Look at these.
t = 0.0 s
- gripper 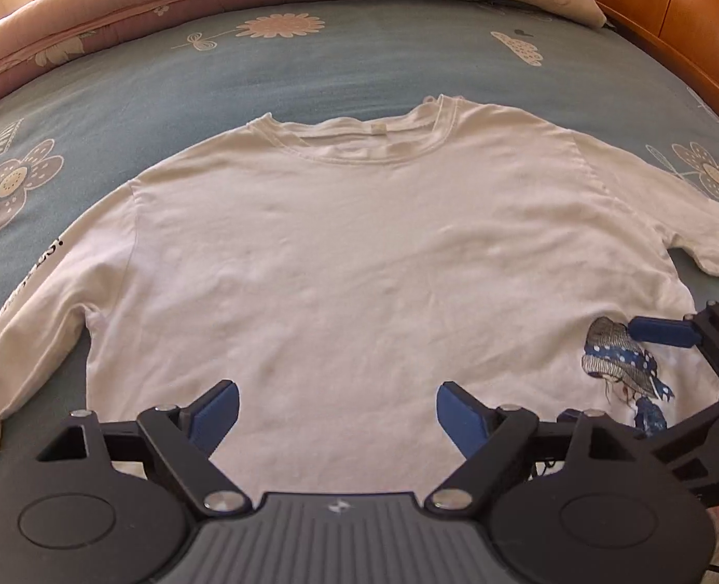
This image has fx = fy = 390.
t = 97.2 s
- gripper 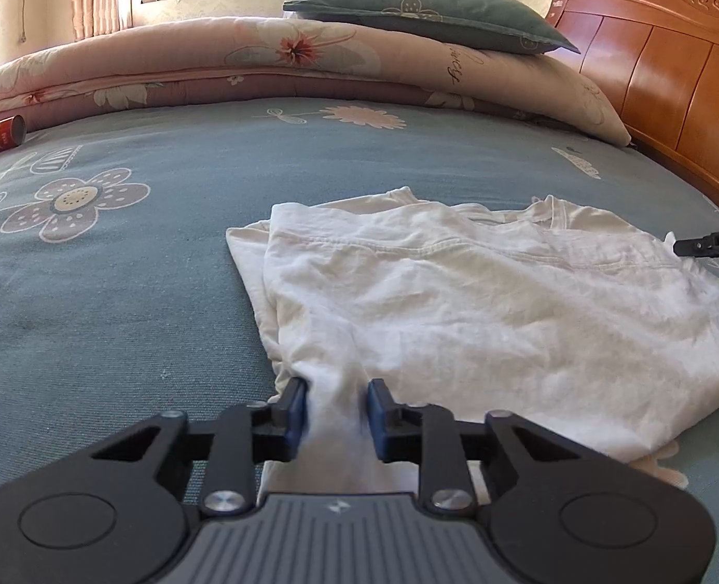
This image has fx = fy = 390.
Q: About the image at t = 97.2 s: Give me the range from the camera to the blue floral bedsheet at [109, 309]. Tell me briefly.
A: 20.2 cm.
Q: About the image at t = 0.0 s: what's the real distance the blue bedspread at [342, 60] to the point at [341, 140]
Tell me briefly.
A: Straight line: 18.9 cm.
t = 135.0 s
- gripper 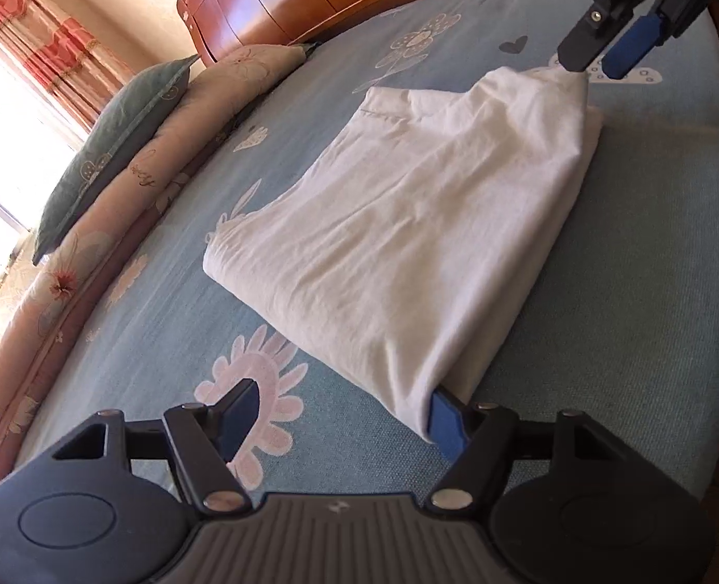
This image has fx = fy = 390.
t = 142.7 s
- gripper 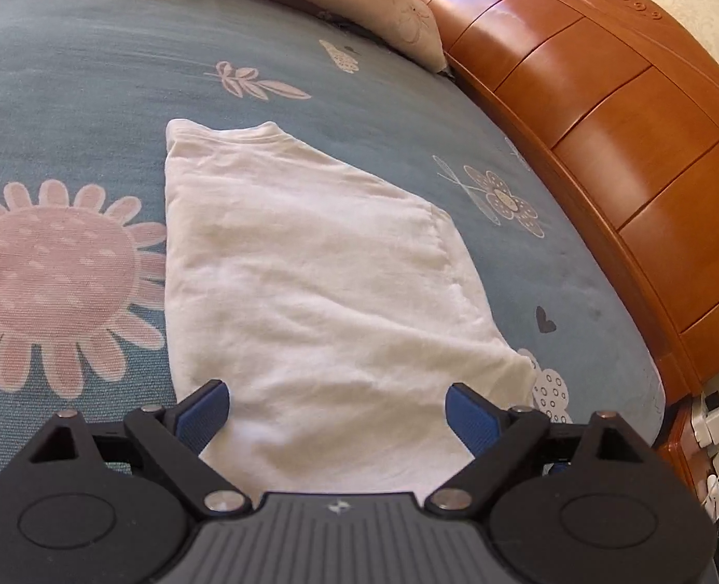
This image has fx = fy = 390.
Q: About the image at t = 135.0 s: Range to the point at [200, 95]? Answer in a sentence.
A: Its depth is about 87.9 cm.
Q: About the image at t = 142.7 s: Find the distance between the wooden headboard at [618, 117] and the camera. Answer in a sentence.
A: Its depth is about 68.3 cm.
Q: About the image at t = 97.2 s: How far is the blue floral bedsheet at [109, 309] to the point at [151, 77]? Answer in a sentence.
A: That's roughly 68.6 cm.
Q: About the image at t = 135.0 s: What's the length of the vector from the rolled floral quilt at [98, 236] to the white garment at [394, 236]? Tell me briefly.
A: ~84.9 cm
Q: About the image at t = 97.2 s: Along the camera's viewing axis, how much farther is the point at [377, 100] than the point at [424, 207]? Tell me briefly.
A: Just about 42.8 cm.
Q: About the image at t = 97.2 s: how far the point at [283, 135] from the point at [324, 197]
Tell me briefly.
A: ~20.4 cm
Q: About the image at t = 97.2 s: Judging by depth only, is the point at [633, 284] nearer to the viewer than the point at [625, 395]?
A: no
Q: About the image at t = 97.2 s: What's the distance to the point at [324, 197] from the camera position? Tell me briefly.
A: About 34.1 cm from the camera.
